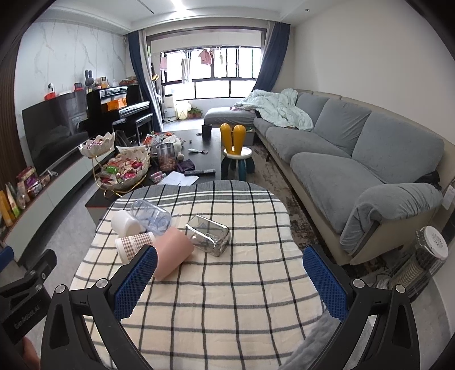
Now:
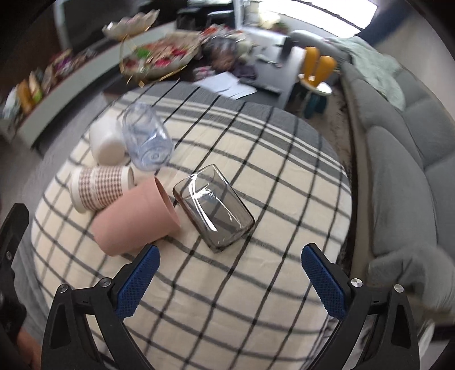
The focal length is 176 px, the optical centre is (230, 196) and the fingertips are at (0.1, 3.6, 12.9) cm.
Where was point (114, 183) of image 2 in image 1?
[146, 240]
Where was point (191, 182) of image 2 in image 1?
[189, 227]
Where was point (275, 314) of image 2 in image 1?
[271, 273]
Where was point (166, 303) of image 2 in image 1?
[203, 296]
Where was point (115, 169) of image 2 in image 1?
[143, 234]
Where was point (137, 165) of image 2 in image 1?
[154, 230]
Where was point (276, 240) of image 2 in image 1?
[247, 240]
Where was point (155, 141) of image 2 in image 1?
[160, 214]
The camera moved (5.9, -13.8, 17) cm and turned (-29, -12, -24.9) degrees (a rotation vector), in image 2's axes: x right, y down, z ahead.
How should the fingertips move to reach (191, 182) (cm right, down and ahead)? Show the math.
In image 1: (189, 227)
Lens distortion: small
Corrected for the turn = (189, 227) rotated by (29, 12, 24.9) degrees = (235, 125)
Shift in y = 125 − 182 = -57 px
Pixels from centre = 125 − 196 = -71 px
Depth = (focal length × move down − pixels from centre × move ahead) ÷ shift = (176 × (-13.8) − (-71) × 17) ÷ (-57) = (-2428.8 − (-1207)) ÷ (-57) = -1221.8 ÷ (-57) = 21.4 cm
Right of the camera = (x − centre x) × depth ÷ focal length = (191 − 230) × 21.4 ÷ 176 = -4.7 cm
Down from the camera = (y − centre y) × depth ÷ focal length = (182 − 196) × 21.4 ÷ 176 = -1.7 cm
From the fingertips = (right, down, depth) − fingertips = (-4.7, -1.7, 21.4) − (0.1, 3.6, 12.9) = (-4.8, -5.3, 8.5) cm
Would closing now pinch that exact spot? no
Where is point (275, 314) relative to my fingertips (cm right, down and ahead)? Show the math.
In image 1: (271, 273)
Lens distortion: too large to triangulate
Estimated depth ≈ 19.8 cm
Right of the camera ≈ 6.4 cm
Down from the camera ≈ 16.5 cm
From the fingertips = (right, down, depth) − fingertips = (6.4, 16.5, 19.8) − (0.1, 3.6, 12.9) = (6.3, 12.9, 6.9) cm
Would closing now pinch that exact spot? no
